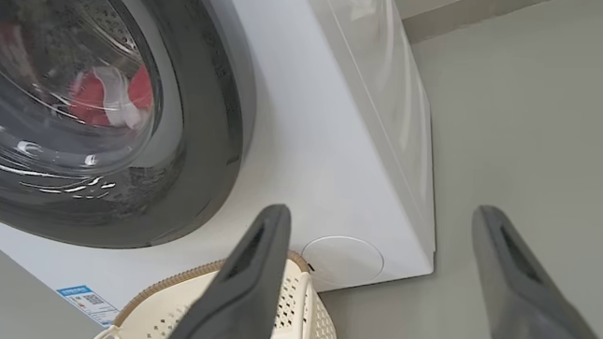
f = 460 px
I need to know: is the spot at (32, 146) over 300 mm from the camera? Yes.
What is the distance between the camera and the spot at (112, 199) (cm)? 54.0 cm.
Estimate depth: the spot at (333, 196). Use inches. 20.4 in.
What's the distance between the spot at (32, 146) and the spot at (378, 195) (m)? 0.413 m.
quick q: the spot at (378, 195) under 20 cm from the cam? No.
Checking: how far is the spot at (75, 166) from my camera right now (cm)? 57.9 cm.
